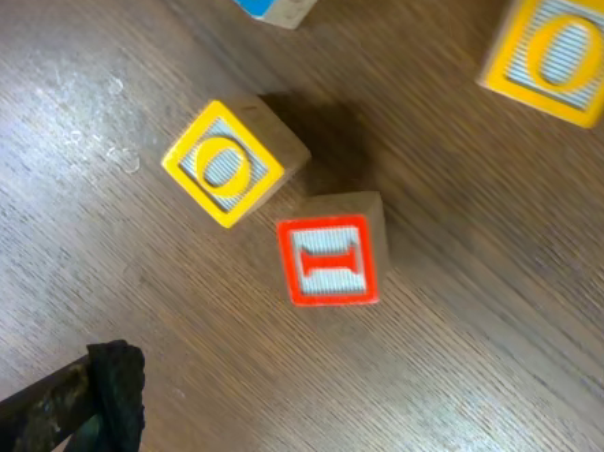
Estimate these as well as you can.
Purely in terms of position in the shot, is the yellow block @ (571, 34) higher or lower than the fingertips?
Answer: higher
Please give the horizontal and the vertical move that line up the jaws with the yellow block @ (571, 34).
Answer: right by 5.4 cm / up by 6.2 cm
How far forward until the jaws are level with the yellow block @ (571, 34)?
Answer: 4.8 cm
